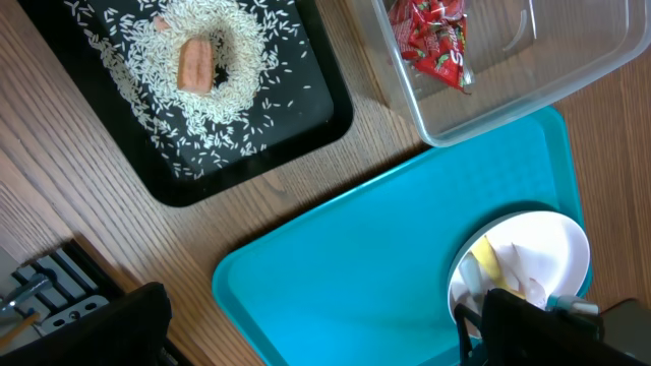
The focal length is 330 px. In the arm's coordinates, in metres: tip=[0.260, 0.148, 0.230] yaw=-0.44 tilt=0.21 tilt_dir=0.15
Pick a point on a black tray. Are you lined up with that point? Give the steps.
Black tray: pixel (306, 130)
Going straight down, the gripper lands at: (283, 137)
Offset right in the image ≈ 0.023 m
Offset up in the image ≈ 0.006 m
Image right, in the arm's axes = (cos(yaw), sin(yaw)) = (cos(-0.44), sin(-0.44)) = (0.905, -0.426)
Image up, in the arm's axes = (-sin(yaw), cos(yaw)) = (0.426, 0.905)
Move = offset right · image right + offset up · image up = 0.023 · (0.905, -0.426) + 0.006 · (0.426, 0.905) = (0.023, -0.004) m
New position = tip + move = (0.260, 0.148) + (0.023, -0.004) = (0.283, 0.144) m
Distance to move = √(0.023² + (-0.004)²) = 0.023 m
Lined up (within 0.02 m)? 0.023 ≥ 0.02, so no
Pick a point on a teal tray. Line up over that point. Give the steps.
Teal tray: pixel (331, 290)
Going straight down, the gripper lands at: (283, 137)
Offset right in the image ≈ 0.050 m
Offset up in the image ≈ -0.181 m
Image right, in the arm's axes = (cos(yaw), sin(yaw)) = (cos(-0.44), sin(-0.44)) = (0.905, -0.426)
Image up, in the arm's axes = (-sin(yaw), cos(yaw)) = (0.426, 0.905)
Move = offset right · image right + offset up · image up = 0.050 · (0.905, -0.426) + (-0.181) · (0.426, 0.905) = (-0.032, -0.185) m
New position = tip + move = (0.260, 0.148) + (-0.032, -0.185) = (0.228, -0.037) m
Distance to move = √((-0.032)² + (-0.185)²) = 0.188 m
Lined up to begin with (within 0.02 m)? 0.188 ≥ 0.02, so no
